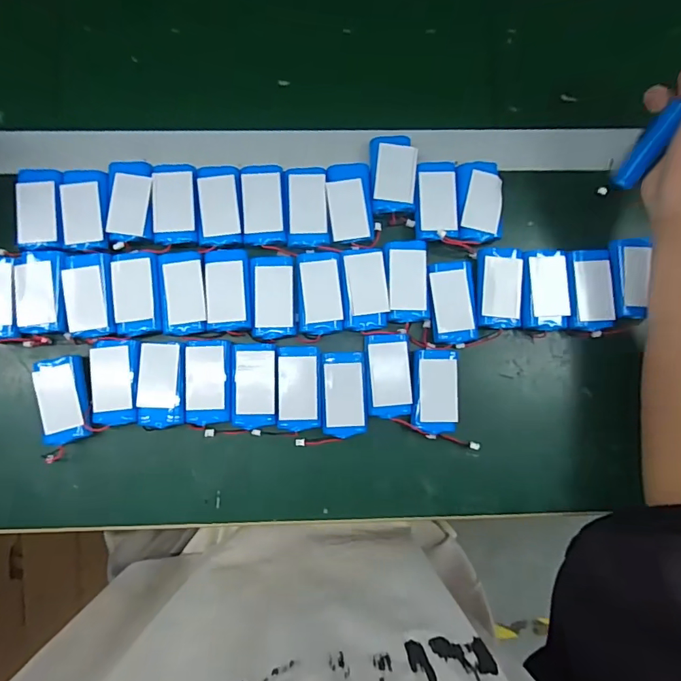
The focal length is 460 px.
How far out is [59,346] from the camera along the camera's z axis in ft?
1.260

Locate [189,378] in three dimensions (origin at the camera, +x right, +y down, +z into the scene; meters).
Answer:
(-0.121, 0.030, 0.368)

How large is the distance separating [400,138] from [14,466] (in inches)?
16.59

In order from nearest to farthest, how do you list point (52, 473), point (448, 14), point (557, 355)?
point (52, 473) < point (557, 355) < point (448, 14)

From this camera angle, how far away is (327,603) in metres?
0.315

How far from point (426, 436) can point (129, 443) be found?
247 mm

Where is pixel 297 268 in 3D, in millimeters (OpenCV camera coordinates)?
(-36, -60, 381)

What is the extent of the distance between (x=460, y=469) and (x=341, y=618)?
15.6 cm

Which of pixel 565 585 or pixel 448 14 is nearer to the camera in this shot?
pixel 565 585

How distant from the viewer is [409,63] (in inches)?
18.88

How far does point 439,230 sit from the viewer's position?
392mm

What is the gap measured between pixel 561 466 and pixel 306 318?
0.252 m

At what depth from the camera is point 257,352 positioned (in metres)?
0.377

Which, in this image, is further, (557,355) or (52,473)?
(557,355)

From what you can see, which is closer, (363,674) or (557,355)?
(363,674)

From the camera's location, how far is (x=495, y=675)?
0.772 ft

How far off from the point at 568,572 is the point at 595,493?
0.070 meters

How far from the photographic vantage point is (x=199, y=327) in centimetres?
37.3

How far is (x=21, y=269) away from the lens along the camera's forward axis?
370 millimetres

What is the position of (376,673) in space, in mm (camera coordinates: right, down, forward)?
(19, 174, 244)

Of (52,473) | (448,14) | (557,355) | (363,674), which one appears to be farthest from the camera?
(448,14)

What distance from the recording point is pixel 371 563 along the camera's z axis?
1.204 ft

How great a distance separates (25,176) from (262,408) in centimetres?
27.5
